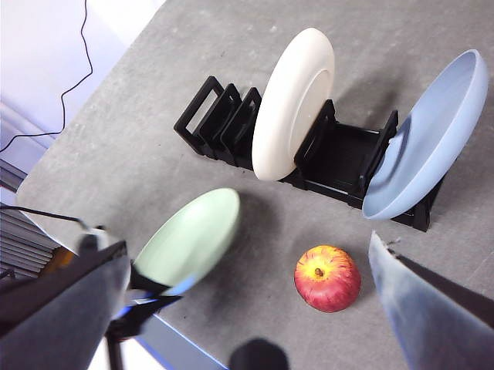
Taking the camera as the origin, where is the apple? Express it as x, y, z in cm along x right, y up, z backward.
[7.9, -10.3, -37.5]
